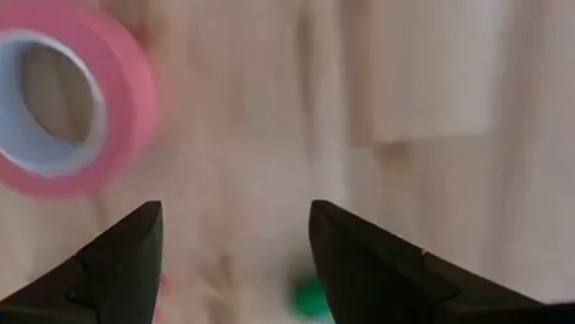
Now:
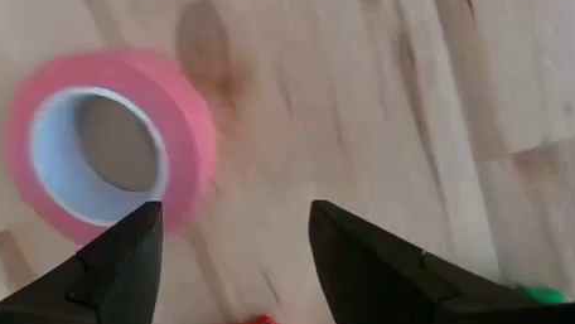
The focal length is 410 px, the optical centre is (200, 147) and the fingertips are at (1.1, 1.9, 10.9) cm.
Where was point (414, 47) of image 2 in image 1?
[313, 32]
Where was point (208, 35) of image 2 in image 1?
out of view
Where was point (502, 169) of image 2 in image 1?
[368, 155]
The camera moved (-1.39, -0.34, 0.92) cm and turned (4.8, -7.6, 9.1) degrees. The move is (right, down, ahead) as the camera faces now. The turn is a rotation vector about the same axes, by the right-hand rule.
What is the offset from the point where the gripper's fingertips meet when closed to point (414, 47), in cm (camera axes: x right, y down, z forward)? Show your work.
Match in image 1: (313, 32)
Lens distortion: small
Without the rotation = (313, 32) rotated by (-4.8, 7.6, -9.1) degrees = (353, 43)
Disparity in x = 353 - 414 = -61 px
Pixels from centre = 353 - 200 = 153 px
Depth = (focal length * move right - pixels from centre * move ahead) / disparity = (410 * (-1.39) - 153 * 0.92) / (-61) = (-569.9 - 140.76) / (-61) = -710.66 / (-61) = 11.7 cm
Right of the camera = (x - centre x) * depth / focal length = (414 - 200) * 11.7 / 410 = 6.1 cm
Down from the camera = (y - centre y) * depth / focal length = (47 - 147) * 11.7 / 410 = -2.9 cm
Offset = (right, down, depth) - fingertips = (6.1, -2.9, 11.7) - (1.1, 1.9, 10.9) = (5.0, -4.8, 0.8) cm
Between the fingers? no
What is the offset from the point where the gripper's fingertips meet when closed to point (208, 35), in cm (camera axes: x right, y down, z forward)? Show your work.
Match in image 1: out of view, so can't triangulate
Depth by eye ≈ 12.7 cm
Right of the camera = (x - centre x) * depth / focal length = (208 - 200) * 12.7 / 410 = 0.2 cm
Down from the camera = (y - centre y) * depth / focal length = (35 - 147) * 12.7 / 410 = -3.5 cm
Offset = (right, down, depth) - fingertips = (0.2, -3.5, 12.7) - (1.1, 1.9, 10.9) = (-0.9, -5.4, 1.8) cm
Between the fingers? no
